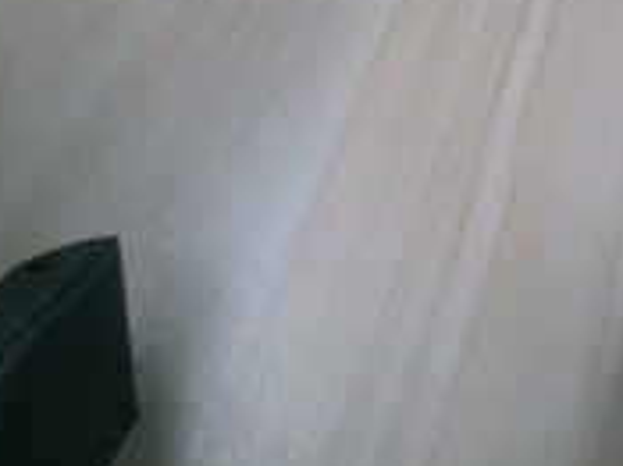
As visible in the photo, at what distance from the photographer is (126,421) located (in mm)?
101

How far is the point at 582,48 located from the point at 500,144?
0.026m

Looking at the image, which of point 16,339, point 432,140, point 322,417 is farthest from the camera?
point 432,140

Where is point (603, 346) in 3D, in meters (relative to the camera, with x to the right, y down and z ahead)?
(0.041, 0.016, 0.105)

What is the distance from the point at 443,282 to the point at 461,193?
0.61 inches

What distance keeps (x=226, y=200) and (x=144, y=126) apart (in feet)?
0.066

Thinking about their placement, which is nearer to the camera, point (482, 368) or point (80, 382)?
point (80, 382)

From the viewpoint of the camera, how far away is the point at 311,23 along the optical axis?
136 millimetres

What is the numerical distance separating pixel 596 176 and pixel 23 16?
0.333 feet

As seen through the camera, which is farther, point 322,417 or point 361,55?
point 361,55

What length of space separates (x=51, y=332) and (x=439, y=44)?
0.086 m

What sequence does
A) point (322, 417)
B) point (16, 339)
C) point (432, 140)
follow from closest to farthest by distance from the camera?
1. point (16, 339)
2. point (322, 417)
3. point (432, 140)

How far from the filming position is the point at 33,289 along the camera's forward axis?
0.248 ft

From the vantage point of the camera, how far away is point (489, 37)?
0.132m

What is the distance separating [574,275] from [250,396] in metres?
0.049

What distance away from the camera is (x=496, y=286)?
11.0 centimetres

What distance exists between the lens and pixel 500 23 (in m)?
0.134

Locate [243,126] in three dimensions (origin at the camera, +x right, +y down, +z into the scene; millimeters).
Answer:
(-11, -17, 126)

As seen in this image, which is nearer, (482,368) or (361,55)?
(482,368)

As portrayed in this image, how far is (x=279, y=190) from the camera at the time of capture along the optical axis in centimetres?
12.0

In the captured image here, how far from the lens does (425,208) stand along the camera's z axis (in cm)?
11.7

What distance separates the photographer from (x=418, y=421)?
0.102m

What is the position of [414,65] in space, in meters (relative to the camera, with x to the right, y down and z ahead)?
(0.018, -0.028, 0.130)
